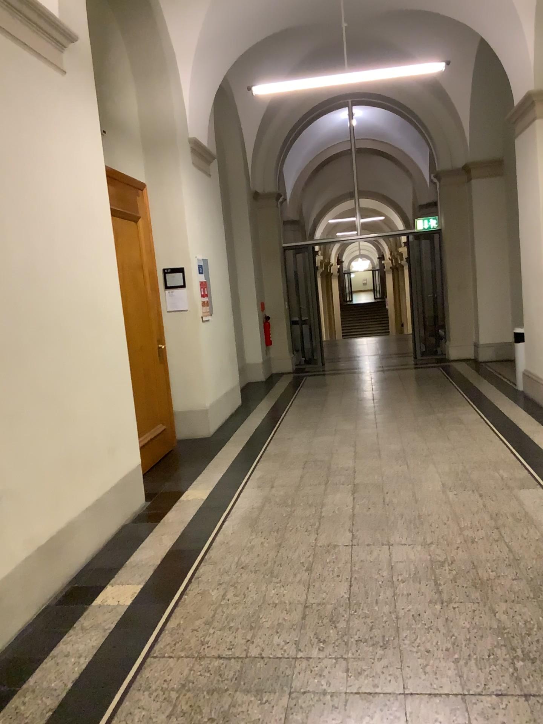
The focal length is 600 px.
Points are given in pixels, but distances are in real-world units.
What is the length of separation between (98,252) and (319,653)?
2636mm

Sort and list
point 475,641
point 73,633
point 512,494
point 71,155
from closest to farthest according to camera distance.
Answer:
point 475,641
point 73,633
point 71,155
point 512,494

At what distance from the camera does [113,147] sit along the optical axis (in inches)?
165

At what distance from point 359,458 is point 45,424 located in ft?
8.60

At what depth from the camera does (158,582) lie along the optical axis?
303cm

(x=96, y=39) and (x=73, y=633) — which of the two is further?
(x=96, y=39)

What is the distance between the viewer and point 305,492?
4.18 meters

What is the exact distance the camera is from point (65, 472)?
322 cm

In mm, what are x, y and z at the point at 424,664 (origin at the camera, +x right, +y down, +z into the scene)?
(570, 1150, 2229)

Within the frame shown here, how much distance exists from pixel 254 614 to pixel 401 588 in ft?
2.25

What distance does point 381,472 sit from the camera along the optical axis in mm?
4438

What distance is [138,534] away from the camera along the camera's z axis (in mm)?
3688

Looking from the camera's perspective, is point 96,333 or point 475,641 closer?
point 475,641

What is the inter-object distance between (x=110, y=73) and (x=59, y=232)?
158 centimetres

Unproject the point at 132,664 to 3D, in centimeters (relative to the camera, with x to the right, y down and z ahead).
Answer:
(-54, 123, 238)

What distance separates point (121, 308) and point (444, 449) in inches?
110

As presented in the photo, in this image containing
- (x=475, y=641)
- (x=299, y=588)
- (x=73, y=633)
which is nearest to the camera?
(x=475, y=641)

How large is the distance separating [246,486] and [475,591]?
6.70 ft

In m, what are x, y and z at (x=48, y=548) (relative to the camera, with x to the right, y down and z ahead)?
(-1.10, 0.96, 2.98)

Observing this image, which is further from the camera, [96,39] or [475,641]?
[96,39]

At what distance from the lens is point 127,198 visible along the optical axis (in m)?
4.26

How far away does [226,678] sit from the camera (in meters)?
2.25

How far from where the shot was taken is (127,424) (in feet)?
13.3
